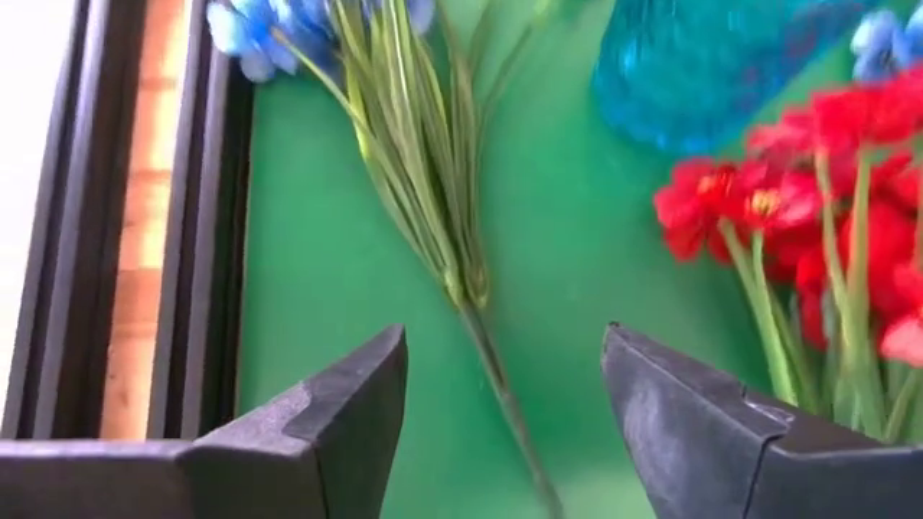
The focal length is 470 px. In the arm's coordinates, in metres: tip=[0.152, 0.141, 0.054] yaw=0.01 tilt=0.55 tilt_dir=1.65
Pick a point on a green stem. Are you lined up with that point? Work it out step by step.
Green stem: pixel (472, 316)
Going straight down, the gripper lands at: (502, 350)
Gap right in the image ≈ -0.011 m
Gap up in the image ≈ 0.012 m
Image right, in the arm's axes = (cos(yaw), sin(yaw)) = (cos(0.01), sin(0.01)) = (1.000, 0.010)
Image up, in the arm's axes = (-sin(yaw), cos(yaw)) = (-0.010, 1.000)
Move = gap right × image right + gap up × image up = -0.011 × (1.000, 0.010) + 0.012 × (-0.010, 1.000) = (-0.011, 0.012) m
Goal = tip + move = (0.152, 0.141) + (-0.011, 0.012) = (0.141, 0.153) m
Distance to move = √((-0.011)² + 0.012²) = 0.016 m
Lined up (within 0.02 m)? 0.016 < 0.02, so yes
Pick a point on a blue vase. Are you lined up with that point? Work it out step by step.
Blue vase: pixel (700, 56)
Going straight down, the gripper lands at: (502, 350)
Gap right in the image ≈ 0.056 m
Gap up in the image ≈ 0.079 m
Image right, in the arm's axes = (cos(yaw), sin(yaw)) = (cos(0.01), sin(0.01)) = (1.000, 0.010)
Image up, in the arm's axes = (-sin(yaw), cos(yaw)) = (-0.010, 1.000)
Move = gap right × image right + gap up × image up = 0.056 × (1.000, 0.010) + 0.079 × (-0.010, 1.000) = (0.055, 0.080) m
Goal = tip + move = (0.152, 0.141) + (0.055, 0.080) = (0.207, 0.221) m
Distance to move = √(0.055² + 0.080²) = 0.097 m
Lined up (within 0.02 m)? 0.097 ≥ 0.02, so no
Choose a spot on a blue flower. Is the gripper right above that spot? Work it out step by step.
Blue flower: pixel (886, 45)
Going straight down, the gripper lands at: (502, 350)
Gap right in the image ≈ 0.144 m
Gap up in the image ≈ 0.111 m
Image right, in the arm's axes = (cos(yaw), sin(yaw)) = (cos(0.01), sin(0.01)) = (1.000, 0.010)
Image up, in the arm's axes = (-sin(yaw), cos(yaw)) = (-0.010, 1.000)
Move = gap right × image right + gap up × image up = 0.144 × (1.000, 0.010) + 0.111 × (-0.010, 1.000) = (0.143, 0.112) m
Goal = tip + move = (0.152, 0.141) + (0.143, 0.112) = (0.295, 0.253) m
Distance to move = √(0.143² + 0.112²) = 0.182 m
Lined up (within 0.02 m)? 0.182 ≥ 0.02, so no
